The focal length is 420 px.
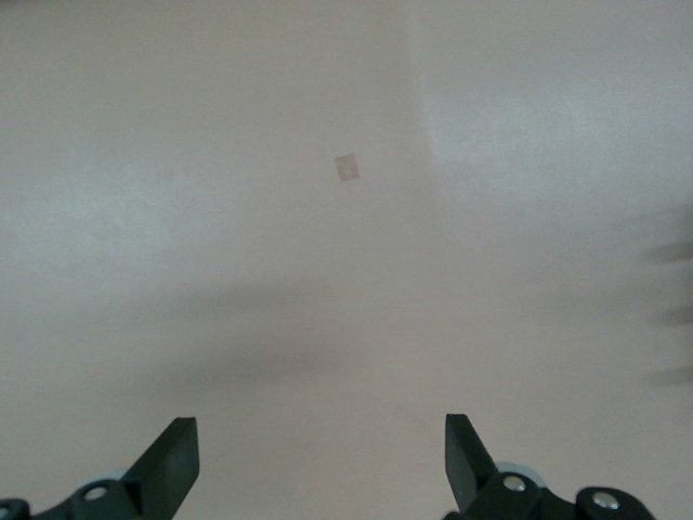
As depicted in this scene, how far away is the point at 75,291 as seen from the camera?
54.2 cm

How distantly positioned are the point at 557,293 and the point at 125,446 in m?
0.598

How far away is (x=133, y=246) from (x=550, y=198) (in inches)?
20.24

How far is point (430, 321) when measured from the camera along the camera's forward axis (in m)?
0.517

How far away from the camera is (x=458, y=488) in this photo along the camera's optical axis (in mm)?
133

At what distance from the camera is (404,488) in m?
0.547

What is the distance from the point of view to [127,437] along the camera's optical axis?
0.563 meters

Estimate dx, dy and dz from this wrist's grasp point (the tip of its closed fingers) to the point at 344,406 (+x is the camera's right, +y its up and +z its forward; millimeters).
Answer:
(4, -120, 374)

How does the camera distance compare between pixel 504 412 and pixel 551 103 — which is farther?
pixel 504 412

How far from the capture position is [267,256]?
52.0 centimetres

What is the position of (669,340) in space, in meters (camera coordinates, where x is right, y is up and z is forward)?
(0.386, -0.092, 0.502)

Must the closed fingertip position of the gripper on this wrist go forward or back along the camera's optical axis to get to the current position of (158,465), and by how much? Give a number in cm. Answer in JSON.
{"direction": "back", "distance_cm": 4.5}

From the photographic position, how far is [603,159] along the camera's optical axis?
48.1 centimetres

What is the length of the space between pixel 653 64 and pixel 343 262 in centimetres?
41.5

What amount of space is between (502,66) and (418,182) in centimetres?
16.1

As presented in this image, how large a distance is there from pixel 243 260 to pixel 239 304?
57mm

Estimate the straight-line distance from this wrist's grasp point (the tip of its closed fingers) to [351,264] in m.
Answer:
0.356

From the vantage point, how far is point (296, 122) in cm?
49.7

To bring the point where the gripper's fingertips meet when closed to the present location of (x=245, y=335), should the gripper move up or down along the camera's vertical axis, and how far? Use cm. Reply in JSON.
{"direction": "down", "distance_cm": 2.8}

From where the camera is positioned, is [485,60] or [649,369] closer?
[485,60]

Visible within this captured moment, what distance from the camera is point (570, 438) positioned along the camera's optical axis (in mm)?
525

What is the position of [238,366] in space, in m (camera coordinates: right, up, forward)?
(-0.143, -0.132, 0.540)

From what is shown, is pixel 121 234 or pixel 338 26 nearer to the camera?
pixel 338 26

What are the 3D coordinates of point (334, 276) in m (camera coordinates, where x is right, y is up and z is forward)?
(-0.019, -0.015, 0.518)

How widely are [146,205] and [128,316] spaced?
0.483ft
